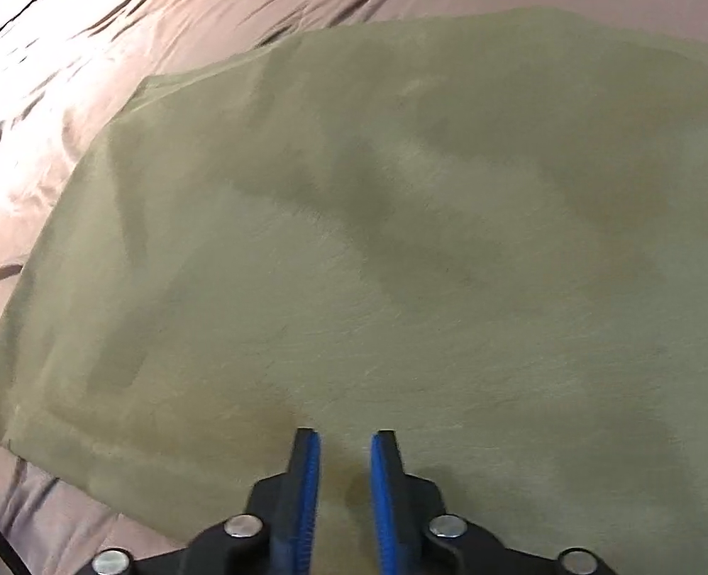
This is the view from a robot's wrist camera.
nearer item, pixel (6, 354) vs pixel (560, 166) ... pixel (560, 166)
which farther pixel (484, 445) or the cloth at (445, 279) ... cloth at (445, 279)
farthest of pixel (523, 397) and pixel (607, 69) ... pixel (607, 69)
